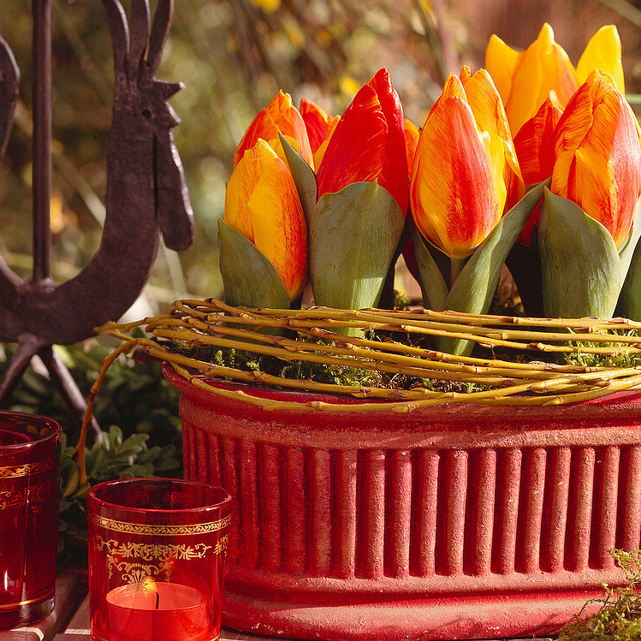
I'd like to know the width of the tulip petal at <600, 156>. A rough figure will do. around 3 centimeters
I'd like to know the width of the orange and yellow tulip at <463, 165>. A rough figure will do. around 4 centimeters
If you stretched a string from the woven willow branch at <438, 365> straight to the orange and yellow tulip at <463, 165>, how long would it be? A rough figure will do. around 7 centimeters
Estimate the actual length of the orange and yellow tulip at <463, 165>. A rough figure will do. around 7 centimeters
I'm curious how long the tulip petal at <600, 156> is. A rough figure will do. around 6 centimeters
